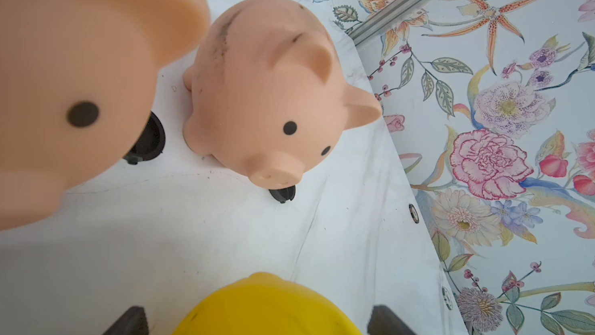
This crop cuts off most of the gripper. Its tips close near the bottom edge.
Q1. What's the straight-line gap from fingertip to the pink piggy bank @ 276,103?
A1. About 9.4 cm straight-line.

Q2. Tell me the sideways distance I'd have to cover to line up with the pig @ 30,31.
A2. Close to 4.4 cm left.

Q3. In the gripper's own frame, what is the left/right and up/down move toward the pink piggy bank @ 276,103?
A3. Move 0.9 cm right and 5.4 cm up.

